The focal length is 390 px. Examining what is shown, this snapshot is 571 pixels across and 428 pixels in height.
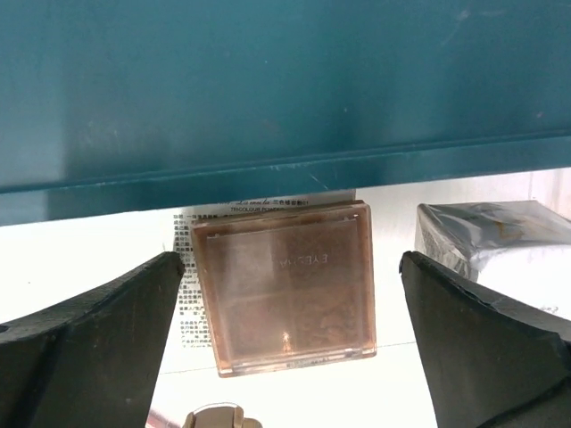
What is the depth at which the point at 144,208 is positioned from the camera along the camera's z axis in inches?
3.62

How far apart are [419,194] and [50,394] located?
0.800 ft

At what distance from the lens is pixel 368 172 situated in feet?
0.300

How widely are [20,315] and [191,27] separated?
285mm

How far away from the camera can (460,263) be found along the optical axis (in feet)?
0.440

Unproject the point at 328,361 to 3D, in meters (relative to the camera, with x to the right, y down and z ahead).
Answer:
(0.018, 0.060, 0.157)

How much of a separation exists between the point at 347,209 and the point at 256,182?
59mm

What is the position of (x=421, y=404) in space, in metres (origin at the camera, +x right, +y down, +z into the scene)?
(0.116, 0.162, 0.323)

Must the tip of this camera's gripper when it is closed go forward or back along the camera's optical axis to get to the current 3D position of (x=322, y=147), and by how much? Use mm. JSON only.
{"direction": "back", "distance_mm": 59}

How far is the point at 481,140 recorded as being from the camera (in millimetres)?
91

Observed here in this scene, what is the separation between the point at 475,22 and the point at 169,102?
0.070 meters

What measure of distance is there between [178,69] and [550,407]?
0.095 m

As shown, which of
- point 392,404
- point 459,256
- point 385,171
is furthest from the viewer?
point 392,404

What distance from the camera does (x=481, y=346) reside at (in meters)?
0.086

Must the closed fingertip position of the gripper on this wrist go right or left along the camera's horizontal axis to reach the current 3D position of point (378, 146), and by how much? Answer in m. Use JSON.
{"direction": "right", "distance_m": 0.021}

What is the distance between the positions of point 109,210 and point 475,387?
0.313ft

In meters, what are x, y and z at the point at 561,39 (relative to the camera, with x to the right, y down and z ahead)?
(0.062, -0.039, 0.085)

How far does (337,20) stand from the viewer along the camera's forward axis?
83 mm

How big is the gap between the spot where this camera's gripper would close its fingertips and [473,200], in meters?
0.180

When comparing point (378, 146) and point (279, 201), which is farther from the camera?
point (279, 201)

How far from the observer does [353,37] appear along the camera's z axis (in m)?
0.084

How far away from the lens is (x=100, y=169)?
0.089 m

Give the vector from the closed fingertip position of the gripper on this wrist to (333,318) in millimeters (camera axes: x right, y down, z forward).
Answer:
(17, 24, 1)

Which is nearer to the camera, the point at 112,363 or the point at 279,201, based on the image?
the point at 112,363

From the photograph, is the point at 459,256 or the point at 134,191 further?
the point at 459,256

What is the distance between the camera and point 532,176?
0.881 feet

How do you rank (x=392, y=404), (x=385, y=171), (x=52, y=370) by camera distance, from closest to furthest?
(x=52, y=370) < (x=385, y=171) < (x=392, y=404)
